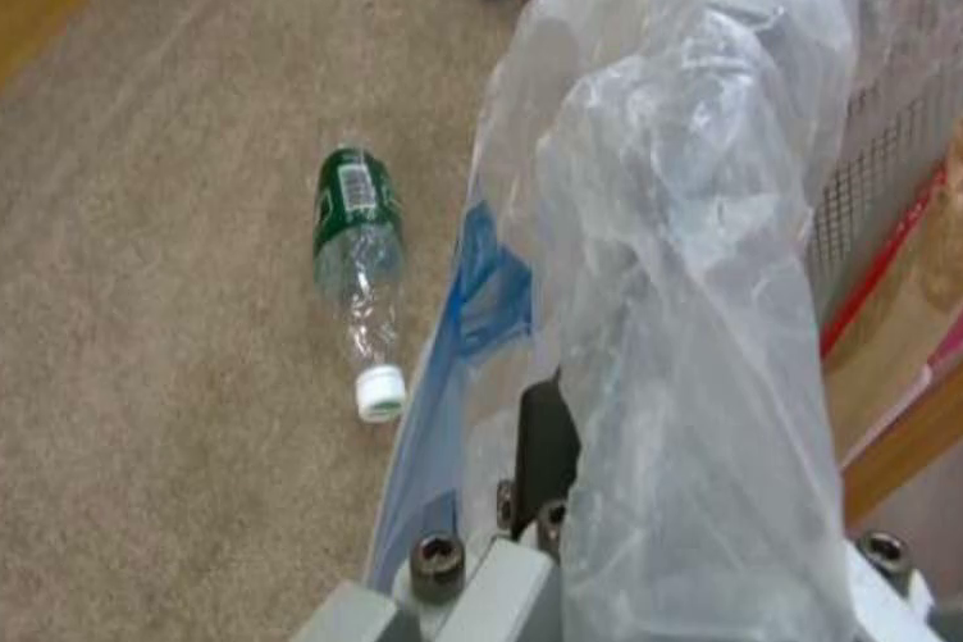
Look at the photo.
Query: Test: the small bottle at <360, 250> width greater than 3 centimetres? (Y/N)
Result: Y
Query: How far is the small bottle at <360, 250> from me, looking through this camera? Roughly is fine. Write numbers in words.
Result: forty centimetres
